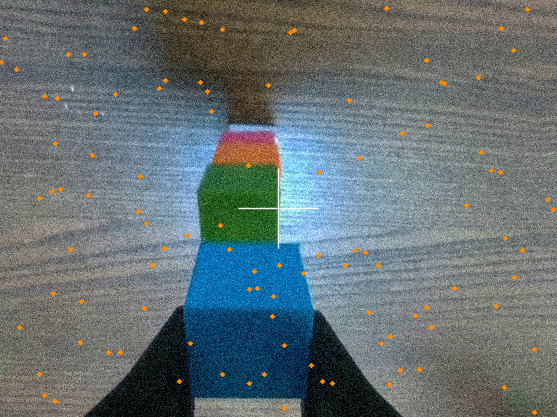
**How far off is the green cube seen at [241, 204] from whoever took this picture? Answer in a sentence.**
The green cube seen at [241, 204] is at a depth of 0.115 metres.

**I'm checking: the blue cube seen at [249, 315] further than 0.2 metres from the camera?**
Nope.

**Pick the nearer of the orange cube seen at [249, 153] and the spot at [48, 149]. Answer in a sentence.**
Depth-wise, of the orange cube seen at [249, 153] and the spot at [48, 149], the nearer is the orange cube seen at [249, 153].

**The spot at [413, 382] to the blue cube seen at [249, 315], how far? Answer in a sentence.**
The distance of the spot at [413, 382] from the blue cube seen at [249, 315] is about 0.270 metres.

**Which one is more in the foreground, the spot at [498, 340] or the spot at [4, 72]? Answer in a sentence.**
From the camera's viewpoint, the closer of the spot at [498, 340] and the spot at [4, 72] is the spot at [4, 72].

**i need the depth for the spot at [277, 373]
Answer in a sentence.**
In this image, the depth of the spot at [277, 373] is roughly 0.070 metres.

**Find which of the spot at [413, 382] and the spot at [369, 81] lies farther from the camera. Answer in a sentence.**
Between the spot at [413, 382] and the spot at [369, 81], the greater distance from the camera belongs to the spot at [413, 382].

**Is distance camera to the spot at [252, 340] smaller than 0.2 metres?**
Yep.

